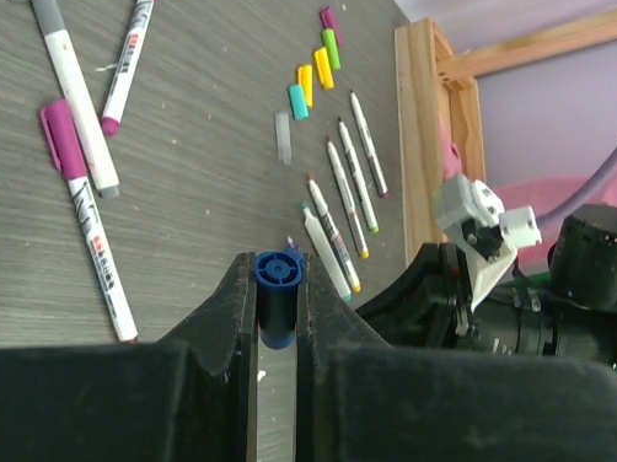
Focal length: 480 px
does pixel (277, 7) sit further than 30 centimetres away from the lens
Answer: Yes.
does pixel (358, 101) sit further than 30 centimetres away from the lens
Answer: Yes.
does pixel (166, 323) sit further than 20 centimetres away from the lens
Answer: Yes.
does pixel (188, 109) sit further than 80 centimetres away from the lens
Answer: No.
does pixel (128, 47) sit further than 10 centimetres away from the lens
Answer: Yes.
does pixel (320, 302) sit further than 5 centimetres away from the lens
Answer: Yes.
